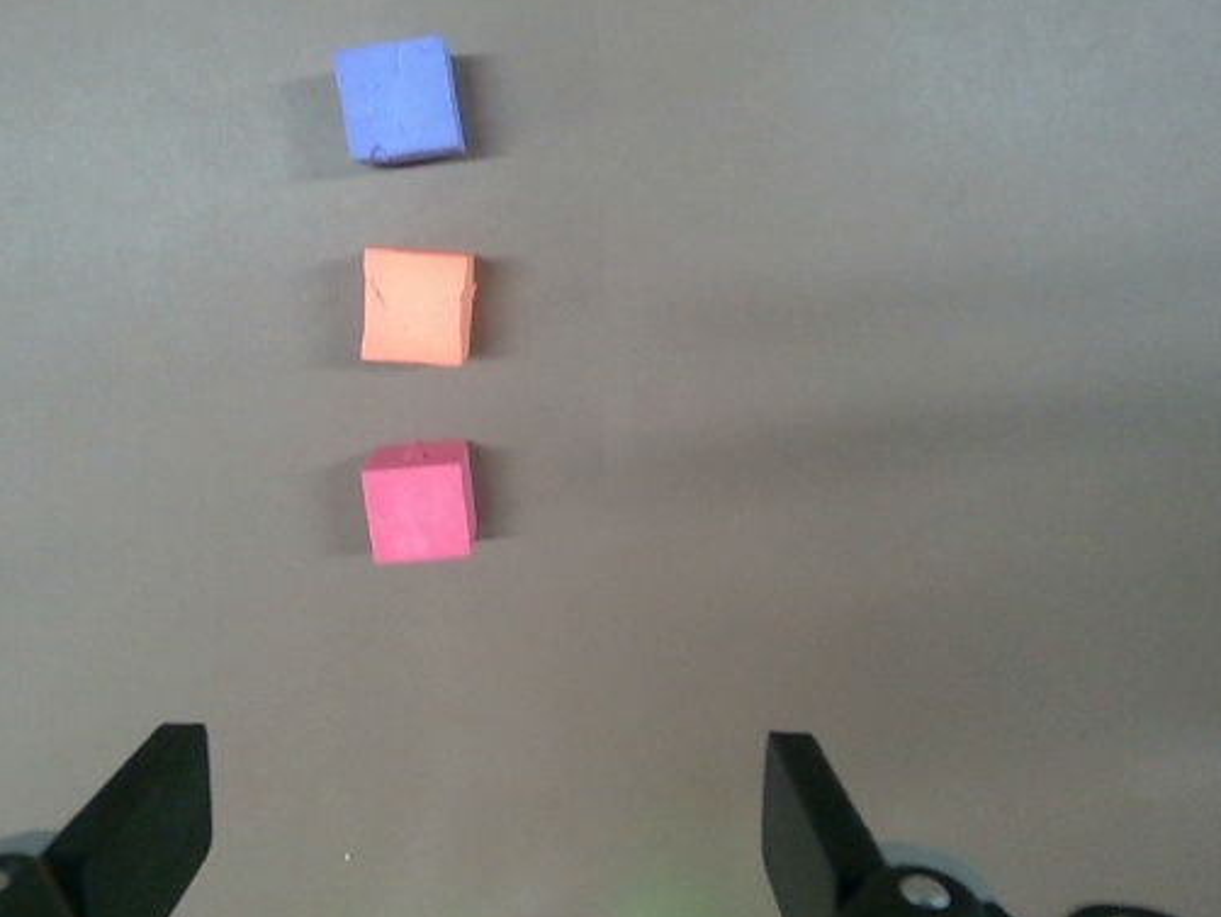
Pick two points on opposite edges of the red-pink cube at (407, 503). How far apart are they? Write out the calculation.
Real size ~ 6.6 cm
Opposite edges: (364, 507), (473, 497)
Size in pixels = sqrt((473 - 364)**2 + (507 - 497)**2) = 109 px
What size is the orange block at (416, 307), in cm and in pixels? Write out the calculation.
Real size ~ 6.4 cm
Opposite edges: (412, 364), (420, 252)
Size in pixels = sqrt((420 - 412)**2 + (364 - 252)**2) = 112 px
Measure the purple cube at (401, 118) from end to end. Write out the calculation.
Real size ~ 6.4 cm
Opposite edges: (389, 41), (408, 161)
Size in pixels = sqrt((408 - 389)**2 + (161 - 41)**2) = 121 px
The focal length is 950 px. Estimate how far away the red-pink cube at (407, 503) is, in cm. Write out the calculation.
Distance from the camera = focal length * real size / size in pixels = 950 * 6.6 / 109 = 57.5 cm
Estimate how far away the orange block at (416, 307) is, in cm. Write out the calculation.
Distance from the camera = focal length * real size / size in pixels = 950 * 6.4 / 112 = 54.3 cm
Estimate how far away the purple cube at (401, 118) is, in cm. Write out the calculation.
Distance from the camera = focal length * real size / size in pixels = 950 * 6.4 / 121 = 50.2 cm
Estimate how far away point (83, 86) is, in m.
0.565
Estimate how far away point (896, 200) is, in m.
0.590
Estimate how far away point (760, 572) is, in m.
0.640
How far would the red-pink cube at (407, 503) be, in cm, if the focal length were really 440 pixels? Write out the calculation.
Distance from the camera = focal length * real size / size in pixels = 440 * 6.6 / 109 = 26.6 cm
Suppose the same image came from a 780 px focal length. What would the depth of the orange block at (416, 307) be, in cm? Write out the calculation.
Distance from the camera = focal length * real size / size in pixels = 780 * 6.4 / 112 = 44.6 cm
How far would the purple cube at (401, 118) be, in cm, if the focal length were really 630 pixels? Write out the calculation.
Distance from the camera = focal length * real size / size in pixels = 630 * 6.4 / 121 = 33.3 cm
